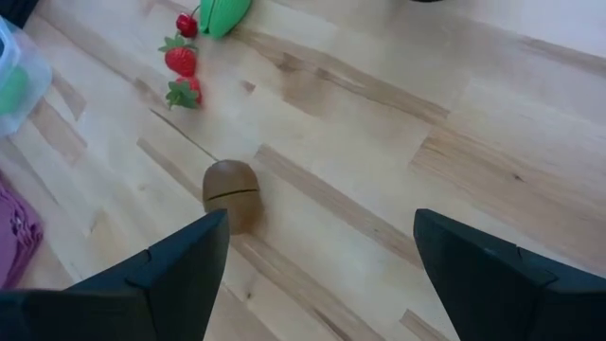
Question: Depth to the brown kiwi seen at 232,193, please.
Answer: 0.252 metres.

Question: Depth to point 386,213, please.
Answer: 0.242 metres.

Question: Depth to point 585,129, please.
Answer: 0.203 metres.

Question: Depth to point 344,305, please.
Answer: 0.240 metres.

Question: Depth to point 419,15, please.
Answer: 0.264 metres.

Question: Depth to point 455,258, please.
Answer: 0.084 metres.

